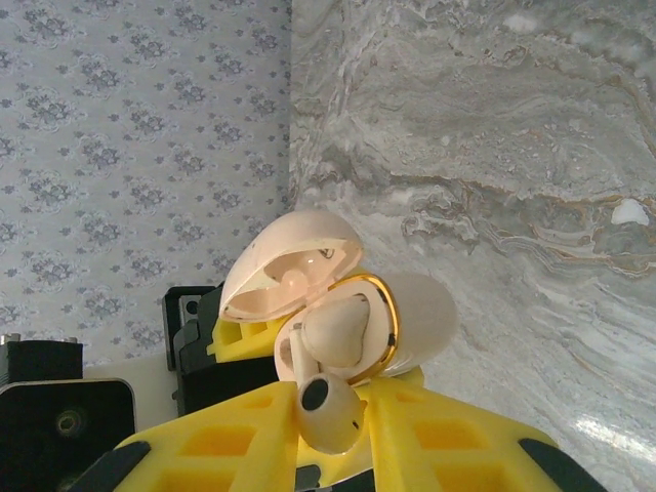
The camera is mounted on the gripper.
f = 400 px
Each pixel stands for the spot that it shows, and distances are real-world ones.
<question>What's the distance between the spot at x=355, y=358 and the spot at x=412, y=219?</question>
<answer>Roughly 0.372 m in a straight line.</answer>
<question>Tell me how far into the scene the spot at x=43, y=115 sits, measured from the camera.</question>
<answer>The camera is 0.563 m from the spot at x=43, y=115.</answer>
<question>From this vantage point, how far off is the spot at x=272, y=436?</question>
<answer>It's roughly 0.066 m from the lens.</answer>
<question>Please compute the straight-line distance between the spot at x=272, y=436 and the spot at x=199, y=333.</question>
<answer>My estimate is 0.087 m.</answer>
